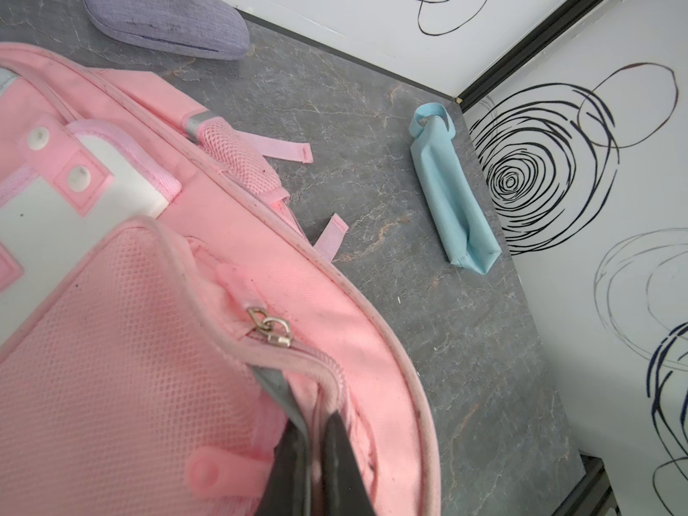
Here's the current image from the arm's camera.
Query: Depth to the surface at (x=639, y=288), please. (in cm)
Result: 52.3cm
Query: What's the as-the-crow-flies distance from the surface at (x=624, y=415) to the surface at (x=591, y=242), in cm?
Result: 27.9cm
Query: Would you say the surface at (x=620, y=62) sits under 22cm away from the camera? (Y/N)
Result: N
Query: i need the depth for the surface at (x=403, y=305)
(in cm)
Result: 39.9cm
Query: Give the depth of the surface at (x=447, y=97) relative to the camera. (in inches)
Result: 27.6in
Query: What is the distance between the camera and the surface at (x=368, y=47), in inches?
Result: 20.9in
